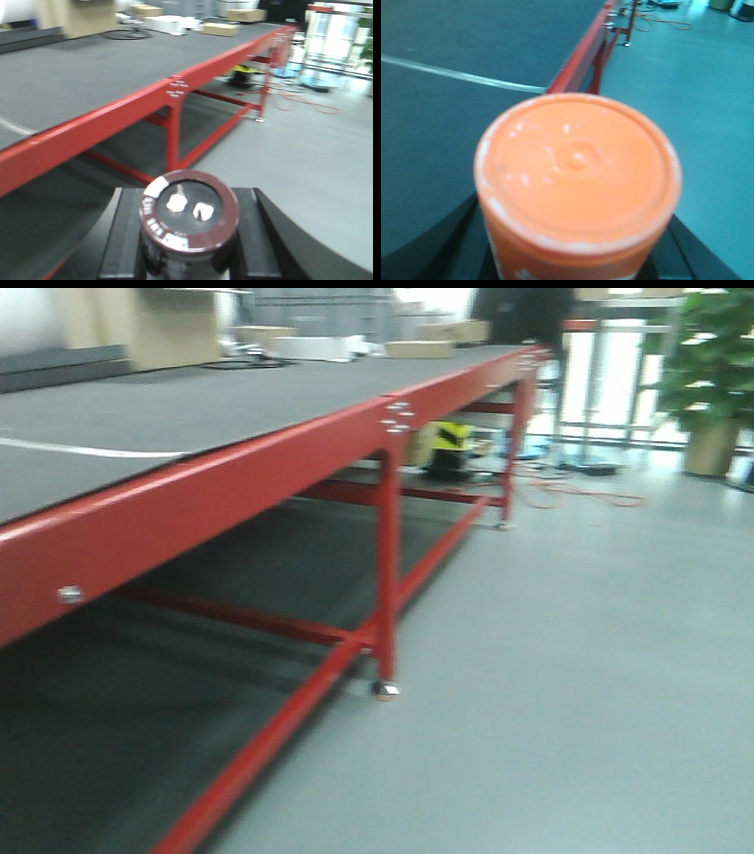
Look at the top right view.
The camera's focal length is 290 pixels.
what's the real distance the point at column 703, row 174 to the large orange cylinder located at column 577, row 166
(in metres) 2.066 metres
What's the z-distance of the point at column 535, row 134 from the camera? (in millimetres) 86 millimetres
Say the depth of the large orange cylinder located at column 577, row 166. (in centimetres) 8.0 centimetres
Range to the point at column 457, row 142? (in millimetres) 539 millimetres
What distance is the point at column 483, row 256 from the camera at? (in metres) 0.085 metres
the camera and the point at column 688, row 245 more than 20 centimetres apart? Nope
